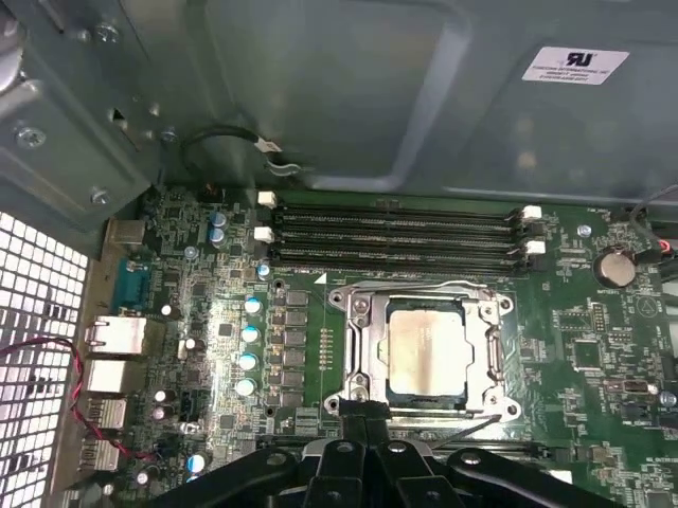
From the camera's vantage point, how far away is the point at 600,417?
8.84 inches

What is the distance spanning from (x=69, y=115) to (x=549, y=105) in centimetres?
17.7

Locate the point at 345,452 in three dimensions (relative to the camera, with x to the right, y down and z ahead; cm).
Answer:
(0.2, 5.1, 11.0)

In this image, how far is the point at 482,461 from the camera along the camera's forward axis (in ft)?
0.35

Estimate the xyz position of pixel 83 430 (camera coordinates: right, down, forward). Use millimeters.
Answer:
(-117, 79, 192)

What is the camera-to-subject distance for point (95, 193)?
16.6cm

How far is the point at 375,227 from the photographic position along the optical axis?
9.55 inches

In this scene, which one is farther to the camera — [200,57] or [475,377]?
[475,377]

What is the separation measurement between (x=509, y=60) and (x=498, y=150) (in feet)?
0.20

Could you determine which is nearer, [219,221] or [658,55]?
[658,55]

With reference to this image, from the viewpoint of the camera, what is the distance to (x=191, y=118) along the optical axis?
7.33 inches

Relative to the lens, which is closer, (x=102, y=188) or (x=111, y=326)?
(x=102, y=188)

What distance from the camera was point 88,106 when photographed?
14.1 centimetres

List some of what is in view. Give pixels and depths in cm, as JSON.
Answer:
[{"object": "cpu", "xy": [426, 355], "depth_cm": 22.0}]

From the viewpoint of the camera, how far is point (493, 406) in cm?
21.7

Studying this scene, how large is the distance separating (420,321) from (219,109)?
143mm

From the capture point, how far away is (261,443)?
210mm

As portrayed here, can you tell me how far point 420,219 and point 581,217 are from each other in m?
0.10
